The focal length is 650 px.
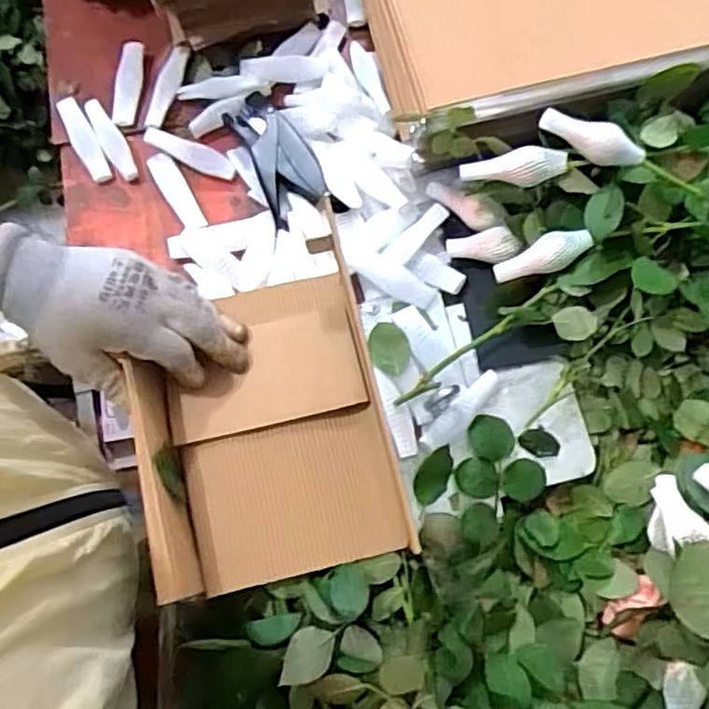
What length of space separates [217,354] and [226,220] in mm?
238

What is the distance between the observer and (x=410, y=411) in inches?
21.53

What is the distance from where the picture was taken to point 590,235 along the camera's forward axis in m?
0.541

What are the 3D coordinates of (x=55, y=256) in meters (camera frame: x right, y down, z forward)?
(-0.193, -0.064, 0.420)

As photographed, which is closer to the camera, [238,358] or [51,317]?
[51,317]

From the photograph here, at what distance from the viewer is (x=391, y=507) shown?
1.445 ft

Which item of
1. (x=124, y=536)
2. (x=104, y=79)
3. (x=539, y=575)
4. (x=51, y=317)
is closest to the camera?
(x=51, y=317)

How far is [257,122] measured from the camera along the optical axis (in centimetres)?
65.5

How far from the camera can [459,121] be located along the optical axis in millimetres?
528

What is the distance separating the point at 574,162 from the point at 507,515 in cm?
30.1

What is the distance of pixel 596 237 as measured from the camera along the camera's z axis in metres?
0.530

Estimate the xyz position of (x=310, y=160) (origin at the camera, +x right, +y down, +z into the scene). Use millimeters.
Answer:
(-42, -185, 622)

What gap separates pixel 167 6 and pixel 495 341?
1.488ft

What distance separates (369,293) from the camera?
59.1 cm

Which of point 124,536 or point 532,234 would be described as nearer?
point 124,536

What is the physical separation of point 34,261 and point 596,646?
0.503 metres

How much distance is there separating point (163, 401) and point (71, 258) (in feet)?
0.370

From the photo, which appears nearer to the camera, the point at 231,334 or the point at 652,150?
the point at 231,334

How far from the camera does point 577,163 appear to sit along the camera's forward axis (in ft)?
1.782

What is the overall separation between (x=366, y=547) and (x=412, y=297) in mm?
239

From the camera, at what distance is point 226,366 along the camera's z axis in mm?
460

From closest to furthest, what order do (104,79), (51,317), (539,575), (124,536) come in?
(51,317)
(124,536)
(539,575)
(104,79)

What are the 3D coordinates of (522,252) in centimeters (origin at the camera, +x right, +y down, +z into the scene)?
(14.7, -8.9, 56.8)
